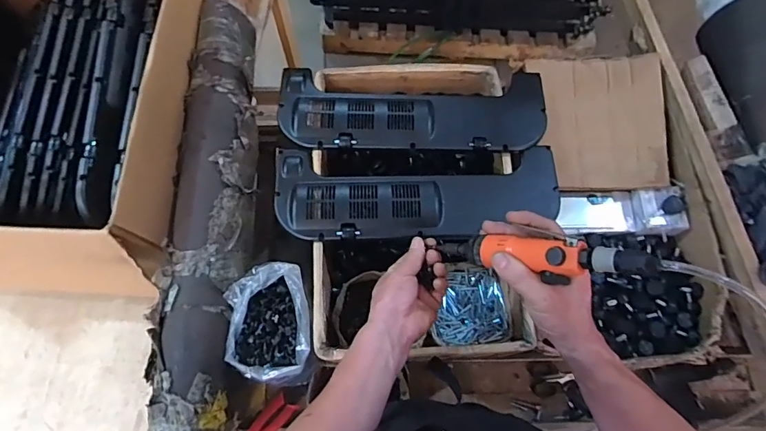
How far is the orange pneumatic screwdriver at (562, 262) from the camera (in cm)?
50.2
